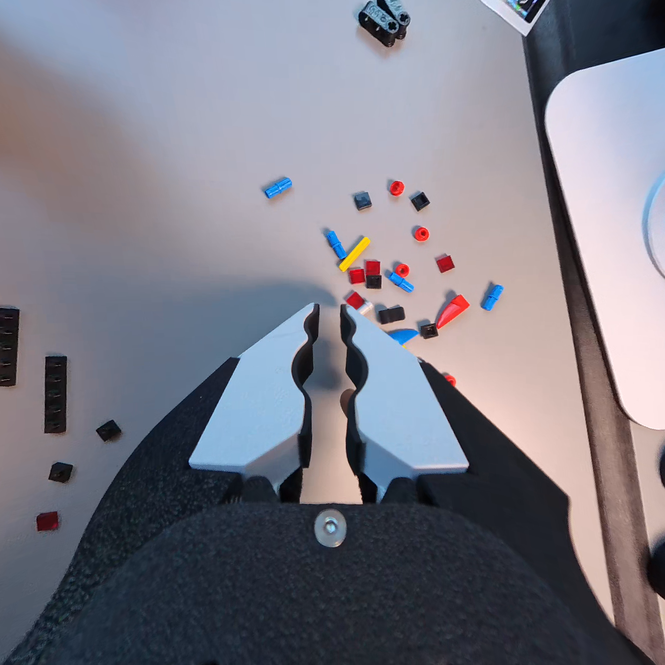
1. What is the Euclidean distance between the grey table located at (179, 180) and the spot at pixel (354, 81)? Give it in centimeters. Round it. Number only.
11
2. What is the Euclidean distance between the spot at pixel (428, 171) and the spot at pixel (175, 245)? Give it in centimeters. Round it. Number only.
15
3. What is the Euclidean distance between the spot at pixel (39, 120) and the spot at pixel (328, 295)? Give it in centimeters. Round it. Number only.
18
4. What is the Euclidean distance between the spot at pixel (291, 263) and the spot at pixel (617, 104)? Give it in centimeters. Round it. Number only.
22
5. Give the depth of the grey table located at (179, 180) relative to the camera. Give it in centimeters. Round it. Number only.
15
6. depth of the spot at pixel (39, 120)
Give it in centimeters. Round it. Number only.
15
